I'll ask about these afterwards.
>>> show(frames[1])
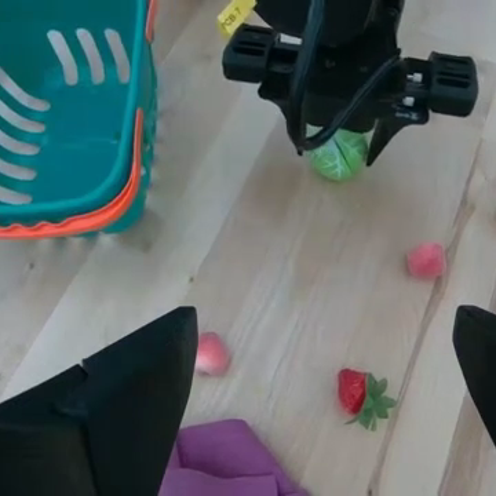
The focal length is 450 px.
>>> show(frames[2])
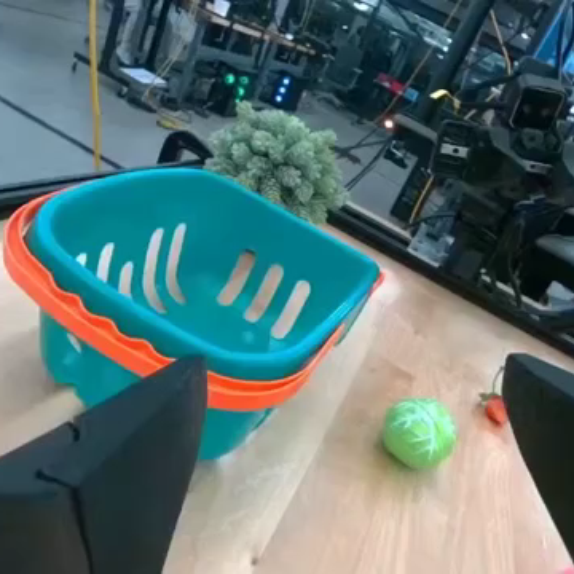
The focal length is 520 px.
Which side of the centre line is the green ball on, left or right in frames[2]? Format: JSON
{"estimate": "right"}
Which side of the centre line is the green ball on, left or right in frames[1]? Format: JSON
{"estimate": "right"}
